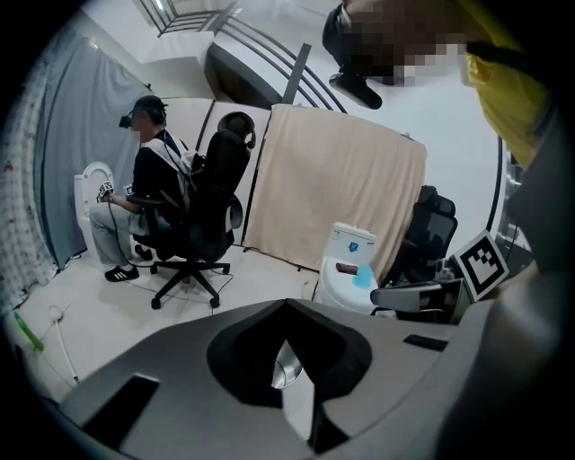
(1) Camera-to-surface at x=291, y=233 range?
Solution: 4.9 feet
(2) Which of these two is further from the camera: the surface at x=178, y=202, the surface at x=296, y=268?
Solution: the surface at x=296, y=268
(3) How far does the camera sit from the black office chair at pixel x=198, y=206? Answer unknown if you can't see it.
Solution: 1.8 feet
